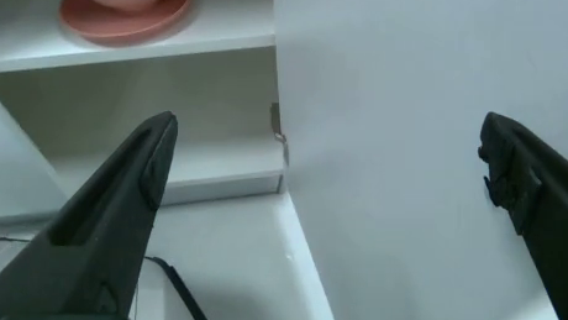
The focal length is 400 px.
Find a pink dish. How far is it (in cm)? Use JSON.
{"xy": [110, 27], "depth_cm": 48.4}
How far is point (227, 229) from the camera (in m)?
0.764
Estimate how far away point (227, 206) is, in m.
0.791
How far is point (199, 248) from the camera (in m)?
0.741
